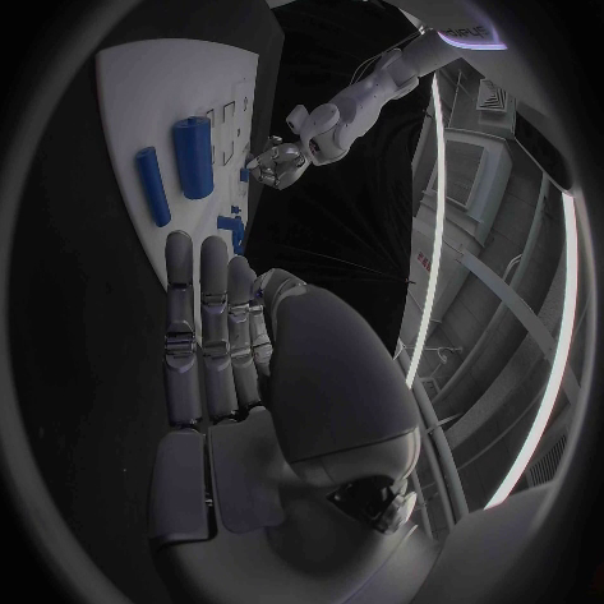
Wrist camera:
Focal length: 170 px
What distance is the point at (275, 241) from the camera at in inches? Leave out the unit.
37.6
Report the depth value at the point at (401, 268). Answer in inches. Leave out the unit.
46.2
Work out how far the point at (144, 317) is from the camera's viewpoint. Answer in inches. Leave out the unit.
4.5
